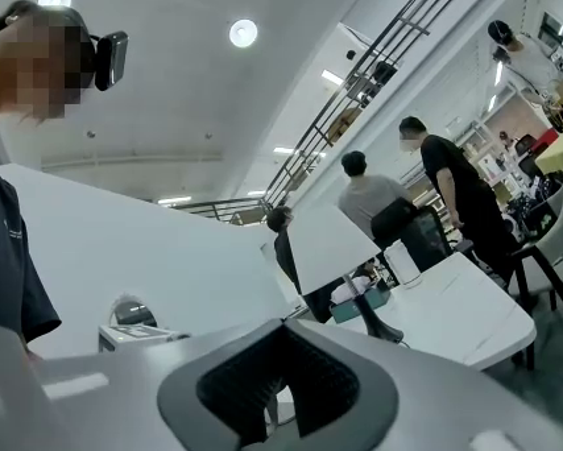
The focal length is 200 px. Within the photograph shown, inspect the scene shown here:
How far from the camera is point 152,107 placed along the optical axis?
392.2 cm

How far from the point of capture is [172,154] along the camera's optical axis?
532.1 centimetres

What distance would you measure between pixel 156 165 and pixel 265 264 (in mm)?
4989

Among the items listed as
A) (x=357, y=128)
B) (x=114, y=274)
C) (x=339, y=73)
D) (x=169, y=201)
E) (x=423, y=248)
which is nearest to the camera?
(x=423, y=248)

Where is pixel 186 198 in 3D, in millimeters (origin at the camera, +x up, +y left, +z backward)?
(1013, 3584, -7171)

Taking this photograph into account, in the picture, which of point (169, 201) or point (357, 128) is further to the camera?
point (169, 201)

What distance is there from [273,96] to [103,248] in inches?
193.00

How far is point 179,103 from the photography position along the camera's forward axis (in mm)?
4148

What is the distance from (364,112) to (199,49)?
11.913 feet

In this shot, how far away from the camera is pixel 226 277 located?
7.541ft

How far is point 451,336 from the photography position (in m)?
0.25

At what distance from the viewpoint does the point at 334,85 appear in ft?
16.16

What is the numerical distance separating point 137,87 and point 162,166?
2520mm

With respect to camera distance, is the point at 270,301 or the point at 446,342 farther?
the point at 270,301

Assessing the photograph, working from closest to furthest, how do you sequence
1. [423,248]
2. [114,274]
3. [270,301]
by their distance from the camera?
1. [423,248]
2. [114,274]
3. [270,301]

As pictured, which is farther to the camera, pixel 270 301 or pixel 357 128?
pixel 357 128

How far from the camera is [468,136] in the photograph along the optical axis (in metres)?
2.20

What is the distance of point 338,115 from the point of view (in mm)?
3593

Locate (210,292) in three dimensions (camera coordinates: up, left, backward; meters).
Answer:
(-0.739, 0.791, -2.114)

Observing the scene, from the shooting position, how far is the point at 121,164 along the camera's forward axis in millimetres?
4702

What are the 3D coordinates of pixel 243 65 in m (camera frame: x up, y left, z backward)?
(3.695, 0.908, -3.867)

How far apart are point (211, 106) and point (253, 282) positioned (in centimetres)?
452.0

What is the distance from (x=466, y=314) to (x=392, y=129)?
11.088ft
